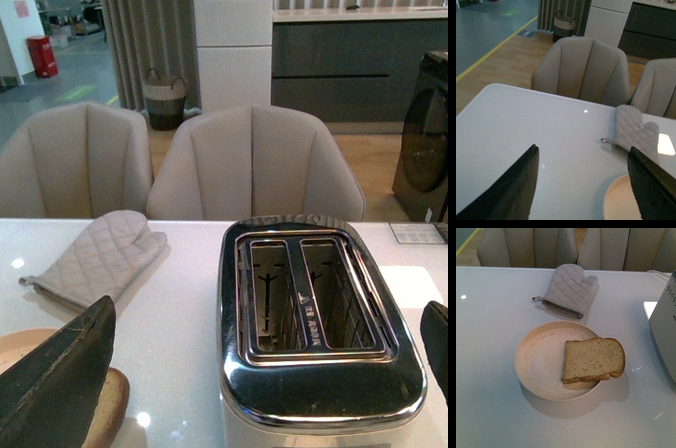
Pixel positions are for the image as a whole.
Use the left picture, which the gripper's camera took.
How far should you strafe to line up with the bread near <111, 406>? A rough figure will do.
About 14 cm to the left, I think.
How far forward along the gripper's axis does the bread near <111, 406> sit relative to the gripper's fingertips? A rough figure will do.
Estimated 16 cm.
